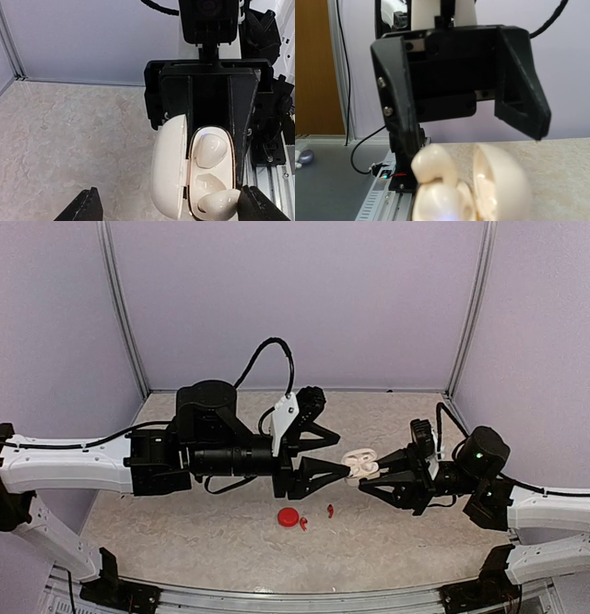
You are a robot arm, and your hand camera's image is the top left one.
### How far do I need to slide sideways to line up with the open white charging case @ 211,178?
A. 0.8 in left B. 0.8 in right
B.

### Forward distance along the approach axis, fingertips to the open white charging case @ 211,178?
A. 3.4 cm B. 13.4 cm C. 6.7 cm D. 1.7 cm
D.

